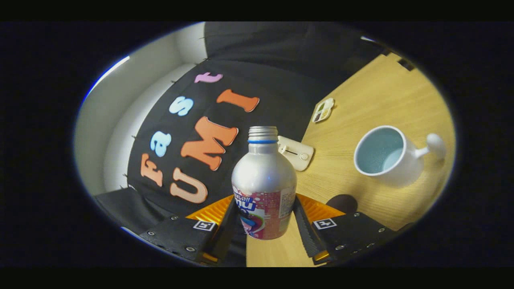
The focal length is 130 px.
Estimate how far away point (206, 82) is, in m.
0.736
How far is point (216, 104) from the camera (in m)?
0.734
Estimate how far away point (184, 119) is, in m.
0.734
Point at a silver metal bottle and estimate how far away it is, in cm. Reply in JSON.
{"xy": [263, 180], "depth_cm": 9.9}
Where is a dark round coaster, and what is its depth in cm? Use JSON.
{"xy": [342, 202], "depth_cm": 20.9}
